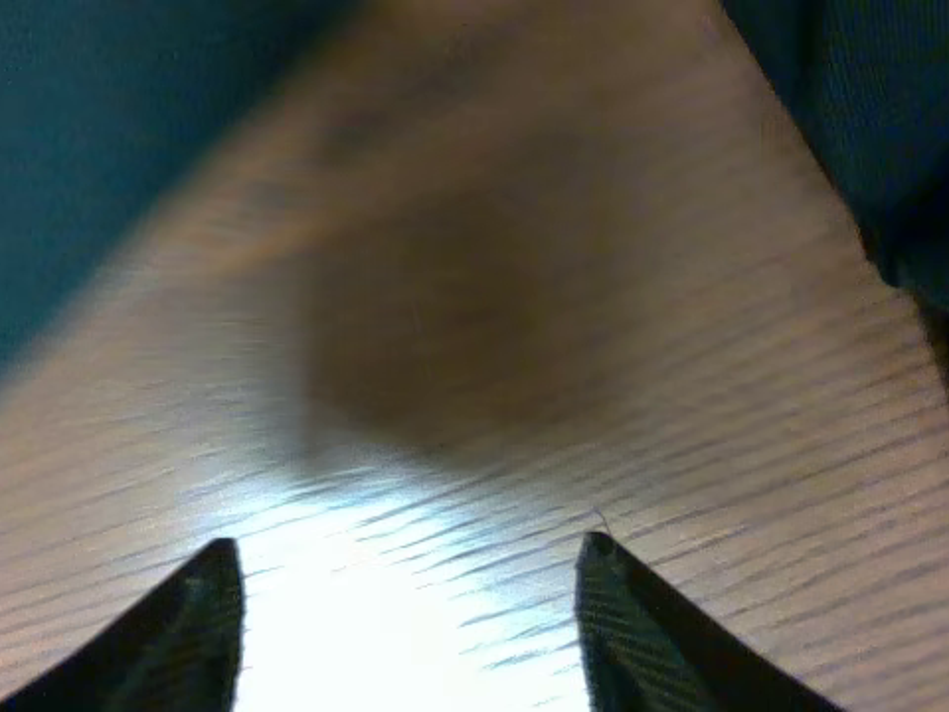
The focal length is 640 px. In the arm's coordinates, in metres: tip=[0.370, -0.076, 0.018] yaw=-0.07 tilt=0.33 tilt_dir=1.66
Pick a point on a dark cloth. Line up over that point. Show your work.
Dark cloth: at (906, 78)
Where the gripper would land: (413, 519)
Gap right in the image: about 0.081 m
Gap up in the image: about 0.079 m
Image right, in the arm's axes = (cos(yaw), sin(yaw)) = (cos(-0.07), sin(-0.07)) = (0.998, -0.070)
Image up, in the arm's axes = (-sin(yaw), cos(yaw)) = (0.070, 0.998)
Move = gap right * image right + gap up * image up = 0.081 * (0.998, -0.070) + 0.079 * (0.070, 0.998) = (0.086, 0.073) m
Goal = tip + move = (0.370, -0.076) + (0.086, 0.073) = (0.456, -0.003) m
Distance to move = sqrt(0.086^2 + 0.073^2) = 0.113 m
Lined up before the move (within 0.02 m)? 0.113 >= 0.02, so no
